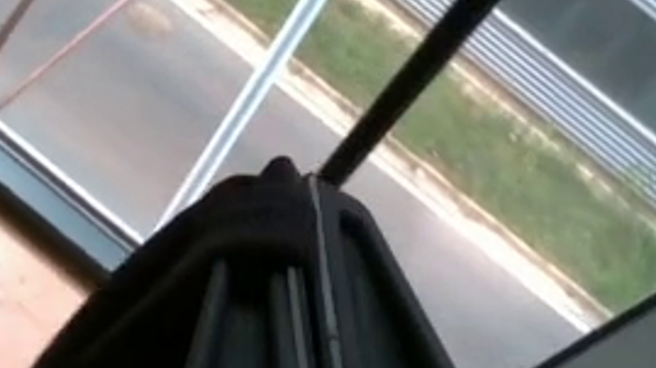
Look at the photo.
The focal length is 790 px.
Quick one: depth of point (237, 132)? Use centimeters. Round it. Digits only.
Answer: 120
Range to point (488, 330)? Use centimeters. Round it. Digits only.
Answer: 123
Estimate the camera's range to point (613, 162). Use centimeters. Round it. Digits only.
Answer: 101
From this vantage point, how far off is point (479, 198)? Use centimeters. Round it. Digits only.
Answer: 111
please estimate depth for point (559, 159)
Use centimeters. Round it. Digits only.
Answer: 104
